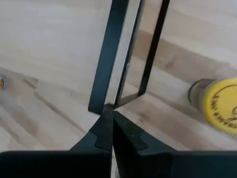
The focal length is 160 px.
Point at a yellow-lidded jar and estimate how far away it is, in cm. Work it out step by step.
Position in the image: (228, 105)
Edges: (219, 79), (219, 129)
Size in pixels = 129 - 79 = 50 px
Actual size ≈ 4.4 cm
Distance = focal length · actual size / size in pixels = 160 · 4.4 / 50 = 14.1 cm
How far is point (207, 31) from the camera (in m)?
0.23
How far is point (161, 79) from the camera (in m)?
0.26
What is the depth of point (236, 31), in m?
0.21
